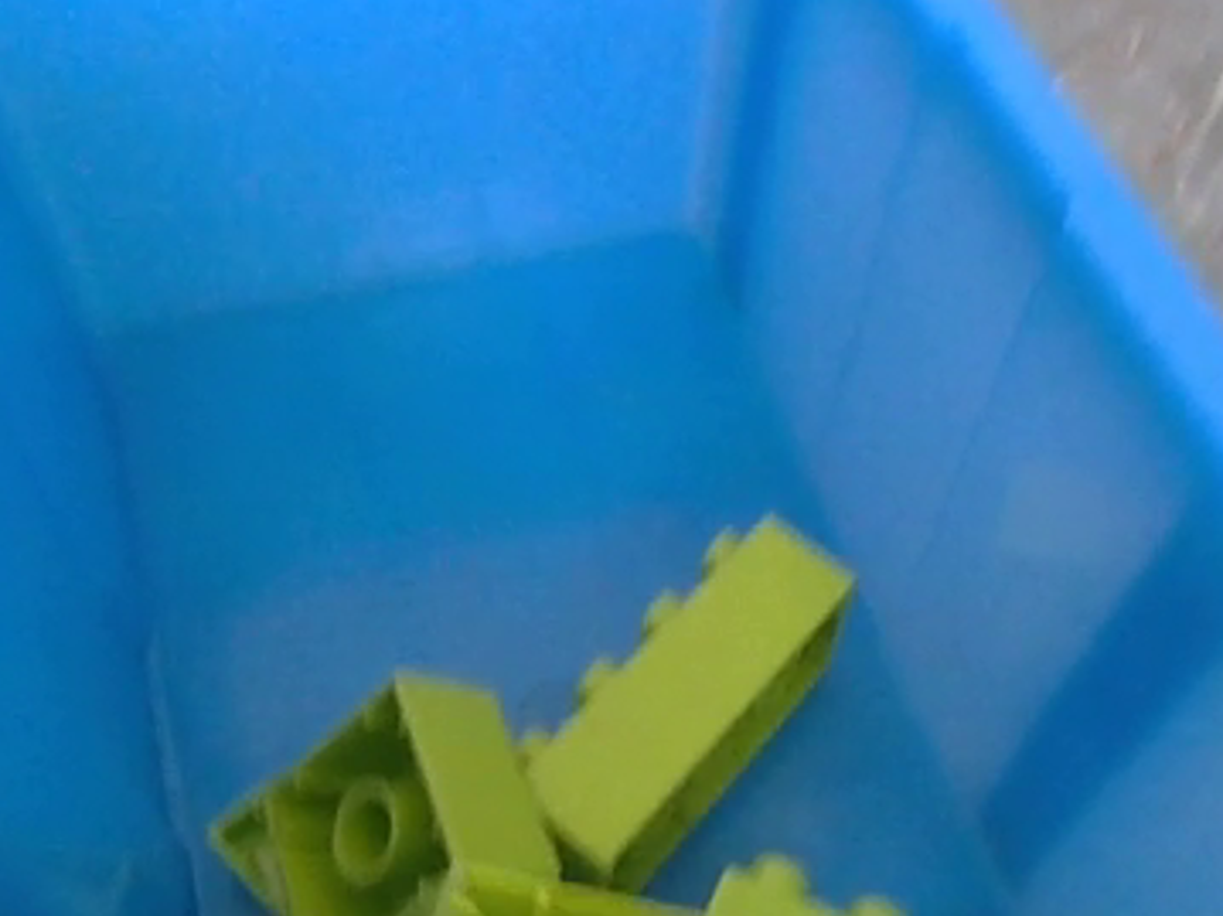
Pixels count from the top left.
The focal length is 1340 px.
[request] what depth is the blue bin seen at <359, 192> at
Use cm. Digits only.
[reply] 26.3
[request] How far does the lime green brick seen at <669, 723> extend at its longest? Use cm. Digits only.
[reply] 6.4
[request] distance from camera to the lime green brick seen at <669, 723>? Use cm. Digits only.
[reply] 20.3
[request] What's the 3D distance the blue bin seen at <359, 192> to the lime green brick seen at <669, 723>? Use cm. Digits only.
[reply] 13.1
